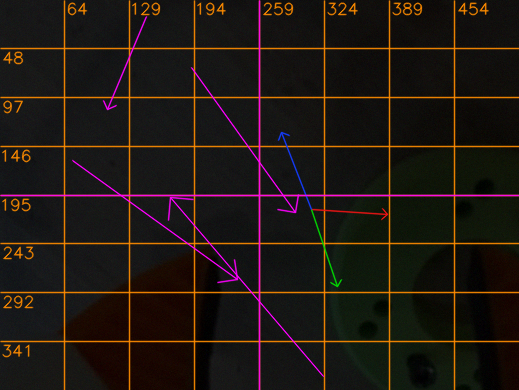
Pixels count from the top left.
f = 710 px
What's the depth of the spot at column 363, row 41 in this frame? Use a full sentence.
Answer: Measured from the camera, the spot at column 363, row 41 is 8.3 inches away.
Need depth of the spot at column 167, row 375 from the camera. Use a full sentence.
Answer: The spot at column 167, row 375 sits 6.5 inches from the camera.
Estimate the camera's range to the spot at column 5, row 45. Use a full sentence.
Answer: The camera is separated from the spot at column 5, row 45 by 8.9 inches.
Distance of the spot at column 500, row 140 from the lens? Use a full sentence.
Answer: In this image, the depth of the spot at column 500, row 140 is roughly 8.4 inches.
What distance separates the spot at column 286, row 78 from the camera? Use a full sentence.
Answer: The range from the camera to the spot at column 286, row 78 is 8.5 inches.
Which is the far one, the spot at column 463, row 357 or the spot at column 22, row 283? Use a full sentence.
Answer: Of the spot at column 463, row 357 and the spot at column 22, row 283, the more remote from the camera is the spot at column 22, row 283.
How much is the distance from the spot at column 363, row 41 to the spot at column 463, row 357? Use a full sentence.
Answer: Measured point to point, the spot at column 363, row 41 and the spot at column 463, row 357 are 4.0 inches apart.
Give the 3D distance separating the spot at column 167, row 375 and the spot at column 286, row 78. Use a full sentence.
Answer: A string stretched from the spot at column 167, row 375 to the spot at column 286, row 78 would measure 3.9 inches.
